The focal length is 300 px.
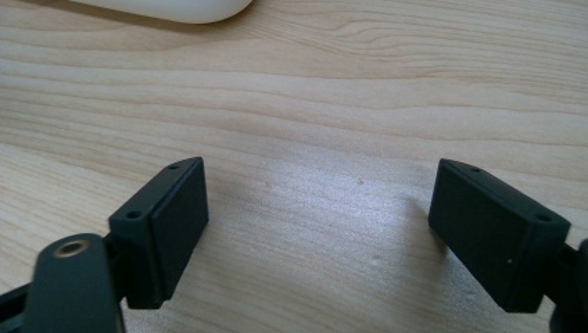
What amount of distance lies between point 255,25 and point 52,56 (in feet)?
0.314

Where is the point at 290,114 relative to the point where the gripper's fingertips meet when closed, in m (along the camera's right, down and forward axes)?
(-0.010, -0.028, 0.011)

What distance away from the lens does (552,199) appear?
10.7 centimetres

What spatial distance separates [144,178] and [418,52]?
5.13 inches

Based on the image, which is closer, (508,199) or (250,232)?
(508,199)

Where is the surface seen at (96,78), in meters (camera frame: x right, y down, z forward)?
(-0.087, -0.039, 0.132)

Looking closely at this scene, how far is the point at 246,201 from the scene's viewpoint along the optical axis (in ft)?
0.348

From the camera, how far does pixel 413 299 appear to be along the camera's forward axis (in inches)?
3.60

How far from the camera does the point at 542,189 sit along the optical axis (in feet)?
0.357

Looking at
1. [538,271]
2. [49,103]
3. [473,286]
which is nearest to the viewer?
[538,271]

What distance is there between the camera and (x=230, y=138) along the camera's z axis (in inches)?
4.65

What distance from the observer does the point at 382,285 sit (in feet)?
0.306

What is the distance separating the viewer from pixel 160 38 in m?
0.144

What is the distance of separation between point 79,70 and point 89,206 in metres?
0.069

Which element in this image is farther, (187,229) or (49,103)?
(49,103)

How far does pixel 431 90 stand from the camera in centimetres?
12.9

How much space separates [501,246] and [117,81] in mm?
150

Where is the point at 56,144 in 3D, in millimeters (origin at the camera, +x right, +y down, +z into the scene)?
(-93, -8, 117)

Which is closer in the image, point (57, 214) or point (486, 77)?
point (57, 214)

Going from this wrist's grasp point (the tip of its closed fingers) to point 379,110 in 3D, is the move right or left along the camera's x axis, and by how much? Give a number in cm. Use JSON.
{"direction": "right", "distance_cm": 2.7}

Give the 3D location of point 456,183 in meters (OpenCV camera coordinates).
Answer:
(0.043, 0.005, 0.078)

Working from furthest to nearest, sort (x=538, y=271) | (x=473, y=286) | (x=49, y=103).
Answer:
(x=49, y=103) > (x=473, y=286) > (x=538, y=271)

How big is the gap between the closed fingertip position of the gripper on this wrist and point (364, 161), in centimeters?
2.0

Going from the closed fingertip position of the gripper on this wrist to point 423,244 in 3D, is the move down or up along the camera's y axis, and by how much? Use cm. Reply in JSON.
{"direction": "down", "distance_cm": 1.9}

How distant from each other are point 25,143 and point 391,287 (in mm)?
145

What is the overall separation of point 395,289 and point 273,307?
0.038 meters

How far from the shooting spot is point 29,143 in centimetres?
11.7
